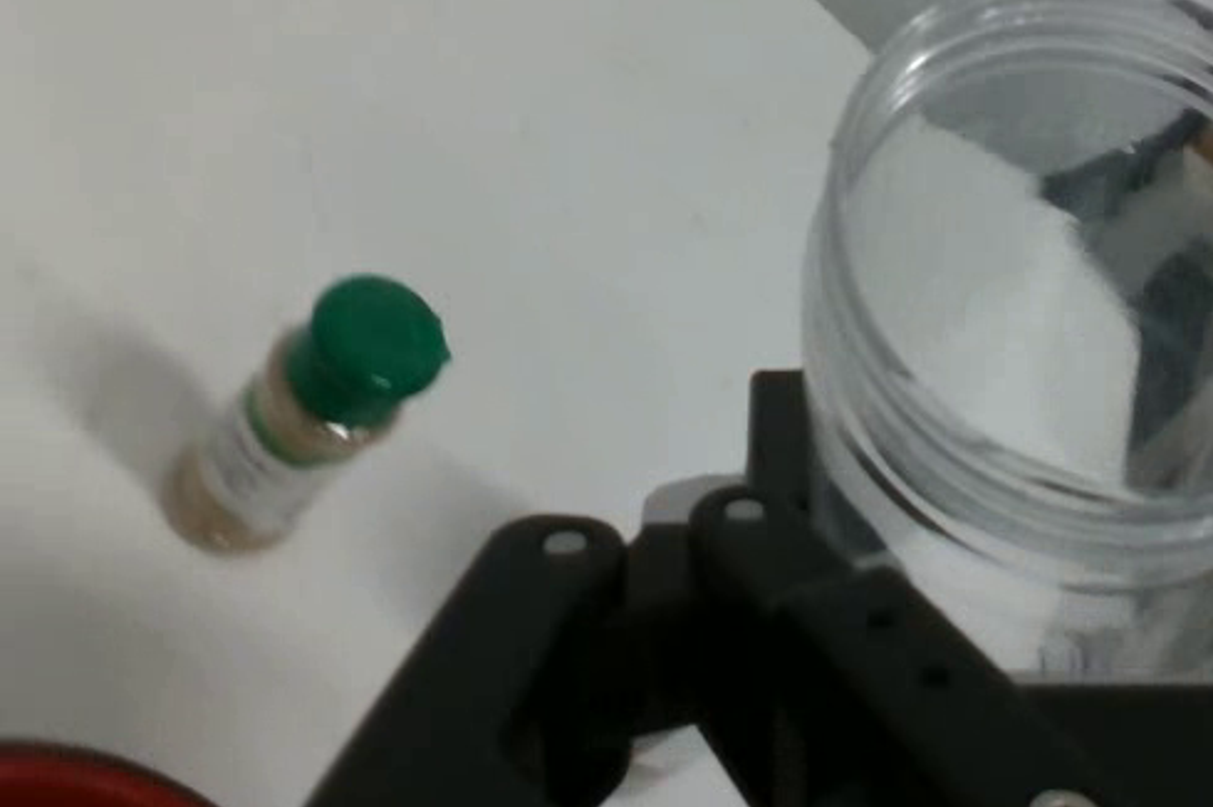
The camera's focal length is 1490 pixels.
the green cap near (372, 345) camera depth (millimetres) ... 382
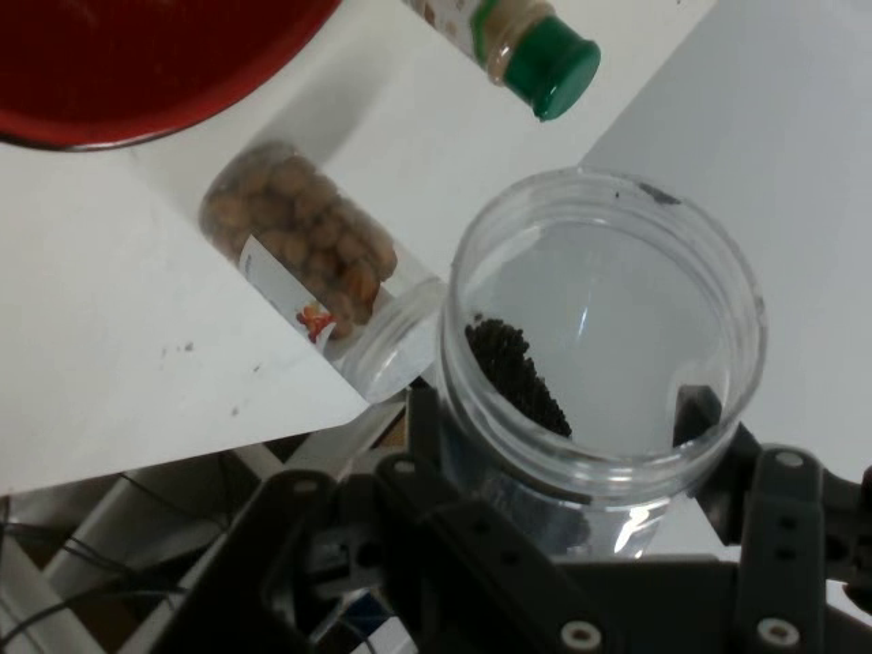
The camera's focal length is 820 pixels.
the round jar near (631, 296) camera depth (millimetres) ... 191
